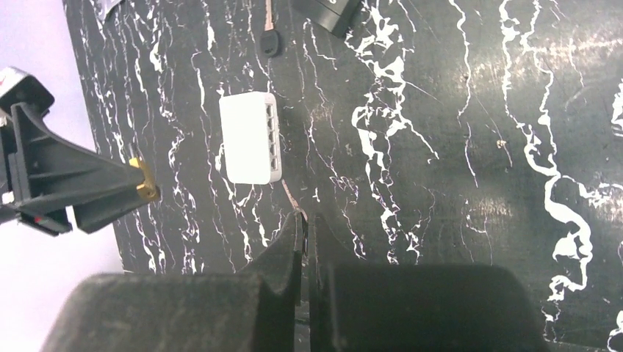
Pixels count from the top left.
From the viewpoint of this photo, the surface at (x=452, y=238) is 28.1 centimetres away.
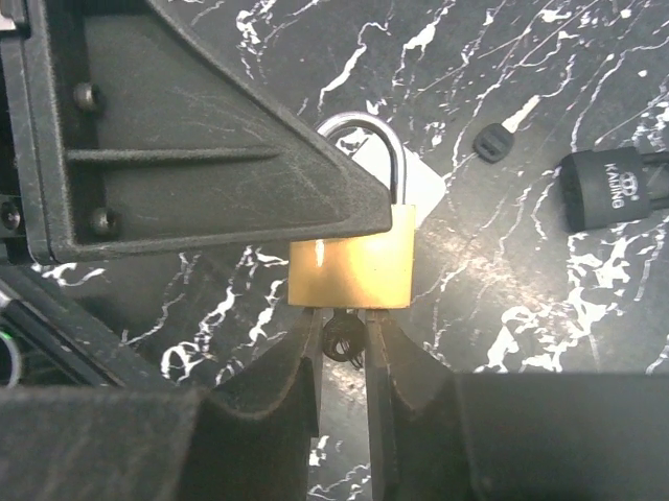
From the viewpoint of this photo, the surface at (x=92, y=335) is 38.7 centimetres away.
